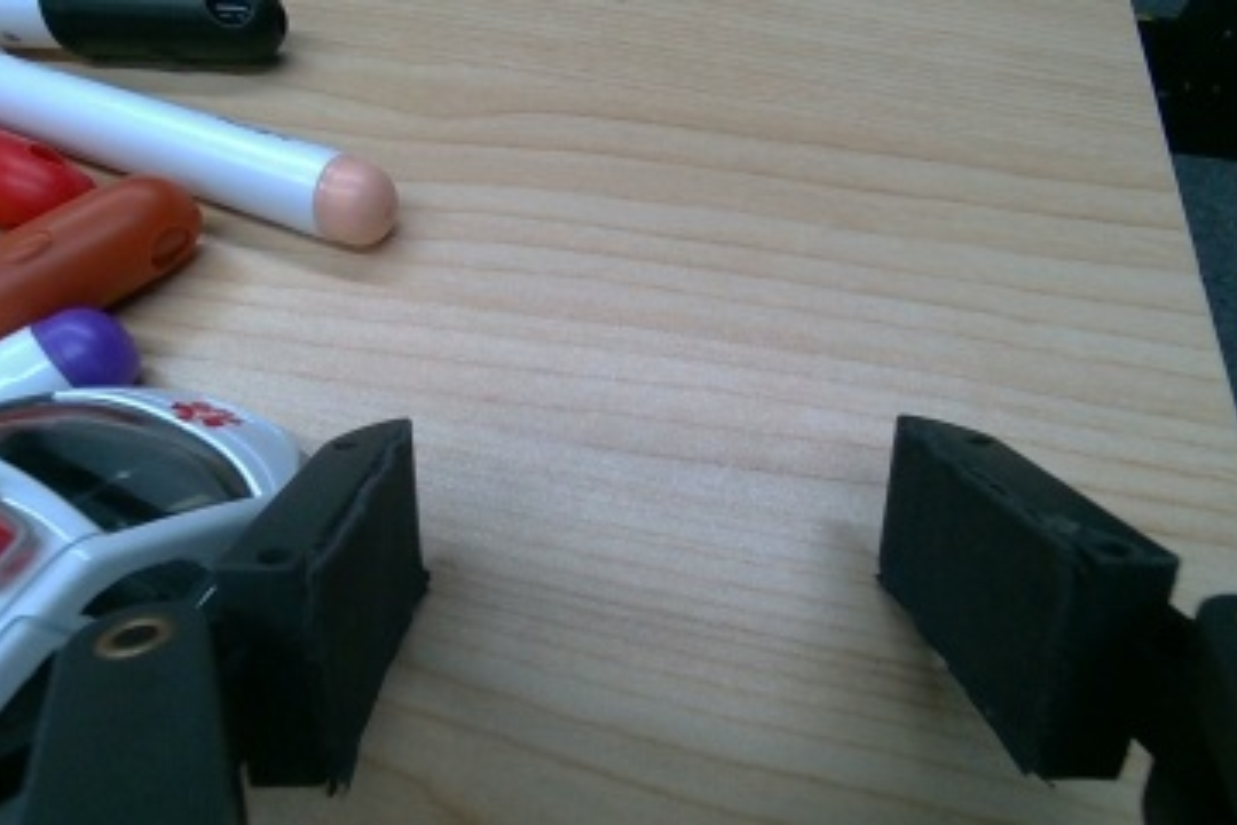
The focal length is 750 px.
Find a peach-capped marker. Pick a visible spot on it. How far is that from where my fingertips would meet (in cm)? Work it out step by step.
Where the fingertips would meet: at (645, 456), depth ≈ 11.2 cm
Peach-capped marker: at (269, 177), depth ≈ 12.8 cm
Forward = object depth - fingertip depth = 12.8 - 11.2 = 1.6 cm
Right of the fingertips ≈ -6.3 cm
Down from the fingertips ≈ -4.7 cm
Total distance = sqrt(forward^2 + right^2 + down^2) = sqrt(1.6^2 + (-6.3)^2 + (-4.7)^2) = 8.0 cm
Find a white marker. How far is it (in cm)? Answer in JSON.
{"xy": [73, 352], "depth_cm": 10.9}
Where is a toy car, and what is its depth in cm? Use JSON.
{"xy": [60, 489], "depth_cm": 8.4}
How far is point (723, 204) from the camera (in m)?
0.14
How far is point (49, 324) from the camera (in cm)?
11.0
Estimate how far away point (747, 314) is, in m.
0.13
